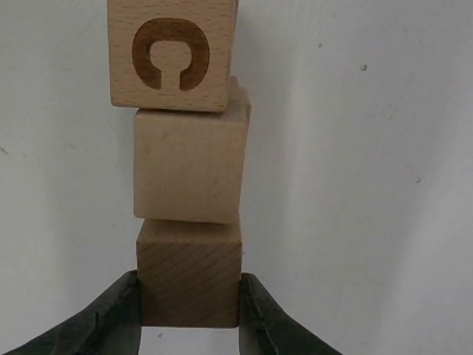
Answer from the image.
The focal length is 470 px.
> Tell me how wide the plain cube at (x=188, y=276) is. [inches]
1.2
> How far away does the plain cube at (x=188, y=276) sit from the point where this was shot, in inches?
5.3
